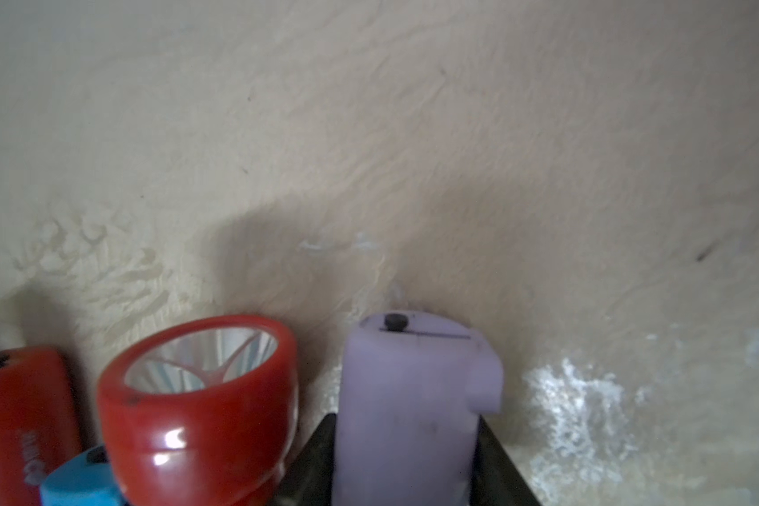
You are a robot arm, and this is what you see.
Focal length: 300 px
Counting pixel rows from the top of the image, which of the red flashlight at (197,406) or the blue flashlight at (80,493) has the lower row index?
the red flashlight
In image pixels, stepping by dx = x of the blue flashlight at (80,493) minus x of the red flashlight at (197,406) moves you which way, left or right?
left
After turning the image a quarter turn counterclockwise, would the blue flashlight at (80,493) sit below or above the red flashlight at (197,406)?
below
